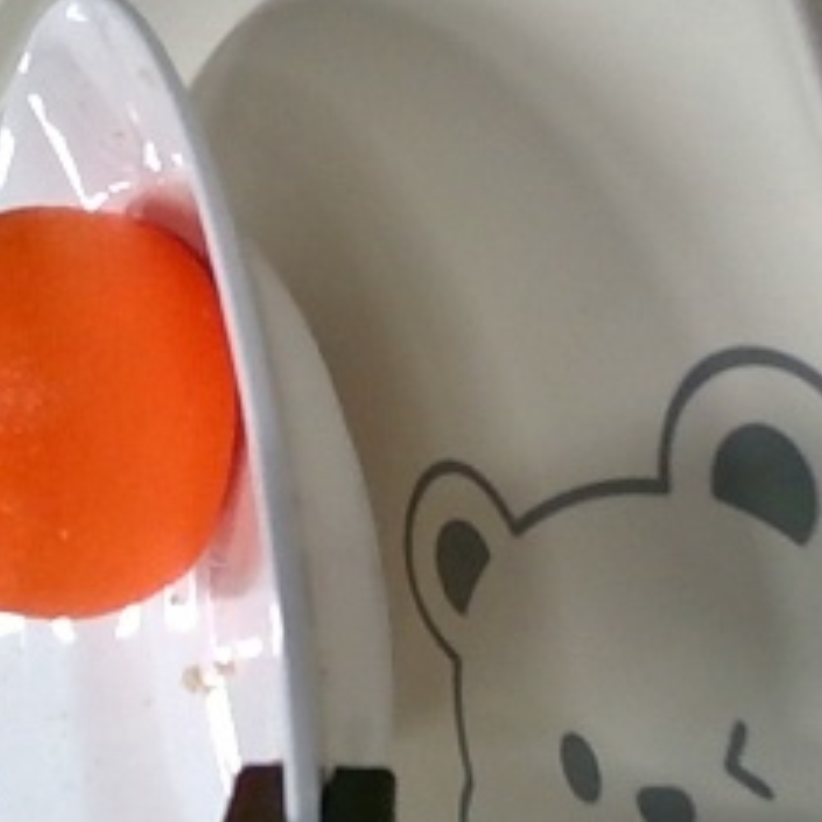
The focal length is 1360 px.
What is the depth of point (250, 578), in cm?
23.1
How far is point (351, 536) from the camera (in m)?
0.183
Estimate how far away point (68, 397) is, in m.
0.204
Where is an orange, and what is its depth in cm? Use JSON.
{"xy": [57, 407], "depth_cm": 20.4}
